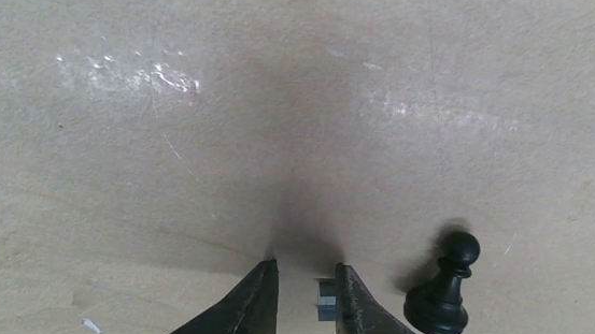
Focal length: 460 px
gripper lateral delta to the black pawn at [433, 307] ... 41 mm to the right
